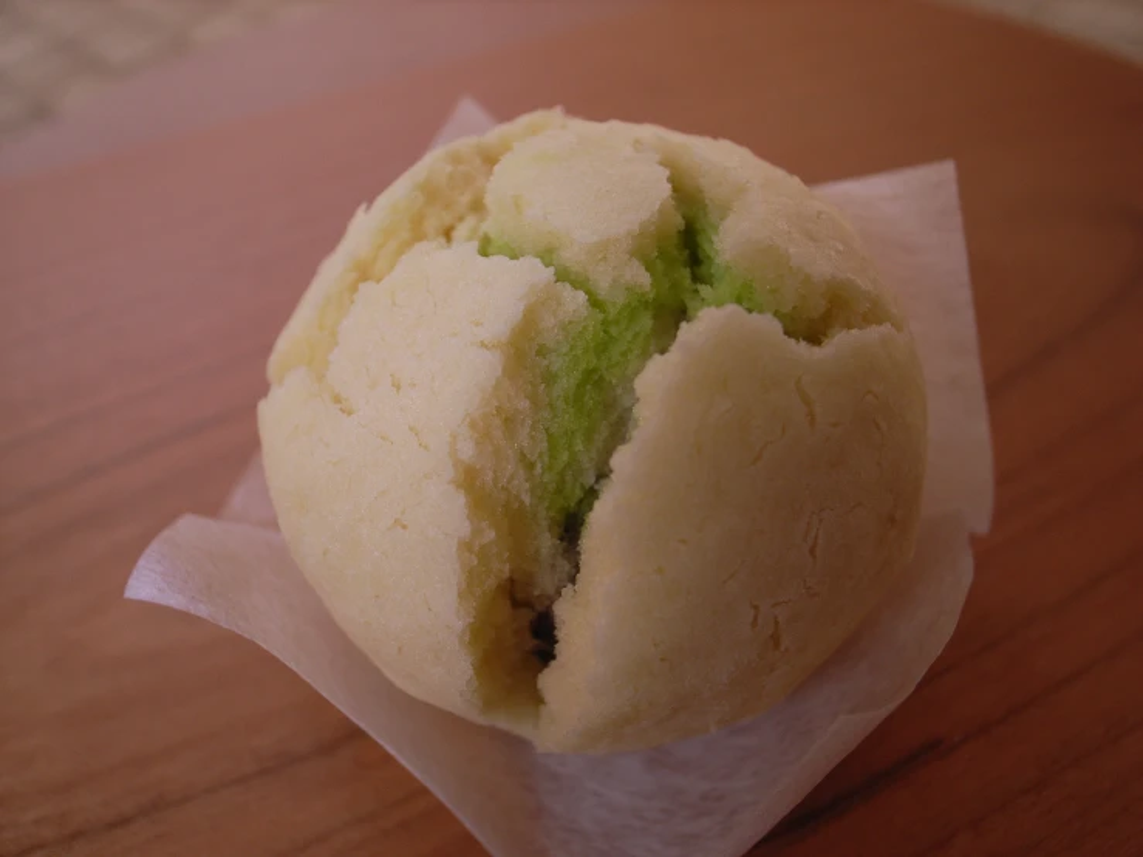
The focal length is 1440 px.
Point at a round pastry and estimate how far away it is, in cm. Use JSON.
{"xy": [597, 432], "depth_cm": 14.1}
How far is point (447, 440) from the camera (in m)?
0.137
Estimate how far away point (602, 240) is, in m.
0.141
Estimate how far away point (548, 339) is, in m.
0.139
